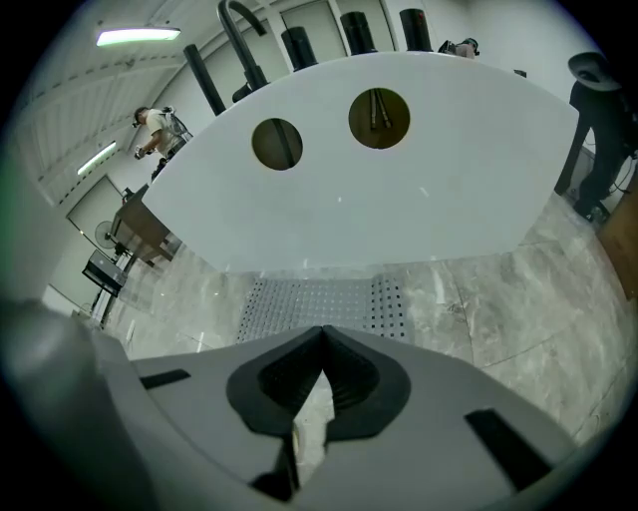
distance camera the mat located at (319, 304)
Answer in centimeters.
Around 51.5 cm
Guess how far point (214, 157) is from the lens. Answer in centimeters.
Around 27.2 cm
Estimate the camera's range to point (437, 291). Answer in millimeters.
Around 412 mm
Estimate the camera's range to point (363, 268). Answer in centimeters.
Around 54.5 cm
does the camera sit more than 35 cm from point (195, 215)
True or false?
True
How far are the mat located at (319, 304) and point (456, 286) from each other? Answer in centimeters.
Around 47.4 cm
